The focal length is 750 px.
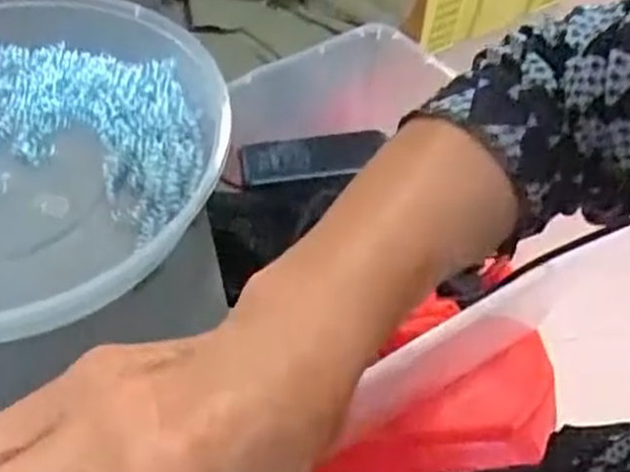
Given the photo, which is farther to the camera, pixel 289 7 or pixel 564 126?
pixel 289 7

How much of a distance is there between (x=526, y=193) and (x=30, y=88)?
0.886 feet

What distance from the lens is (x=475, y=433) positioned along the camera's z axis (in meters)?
0.618

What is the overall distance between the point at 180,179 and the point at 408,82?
39.8 centimetres

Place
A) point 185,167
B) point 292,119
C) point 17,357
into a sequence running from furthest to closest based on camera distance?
point 292,119, point 185,167, point 17,357

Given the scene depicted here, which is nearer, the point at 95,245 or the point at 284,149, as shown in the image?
the point at 95,245

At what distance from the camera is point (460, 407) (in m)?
0.622

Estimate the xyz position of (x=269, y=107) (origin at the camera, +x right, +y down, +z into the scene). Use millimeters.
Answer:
(-43, -117, 688)

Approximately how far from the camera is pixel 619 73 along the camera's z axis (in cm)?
30.5

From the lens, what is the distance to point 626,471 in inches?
13.22

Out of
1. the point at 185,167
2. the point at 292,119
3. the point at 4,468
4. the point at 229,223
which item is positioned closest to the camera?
the point at 4,468

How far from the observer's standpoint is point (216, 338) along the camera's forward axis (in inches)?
9.64

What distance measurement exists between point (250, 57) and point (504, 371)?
423 millimetres

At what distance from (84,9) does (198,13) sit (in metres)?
0.366

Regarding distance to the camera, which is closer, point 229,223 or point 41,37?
point 41,37

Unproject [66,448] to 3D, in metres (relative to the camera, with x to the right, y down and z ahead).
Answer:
(-0.074, 0.063, 0.214)

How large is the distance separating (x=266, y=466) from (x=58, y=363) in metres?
0.152

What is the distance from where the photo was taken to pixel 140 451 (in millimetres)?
201

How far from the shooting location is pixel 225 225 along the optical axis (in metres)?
0.613

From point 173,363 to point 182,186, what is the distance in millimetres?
148

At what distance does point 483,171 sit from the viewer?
0.314 m

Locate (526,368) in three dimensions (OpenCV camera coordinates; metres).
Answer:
(0.170, 0.108, 0.636)

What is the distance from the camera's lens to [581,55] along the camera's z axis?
0.324 meters
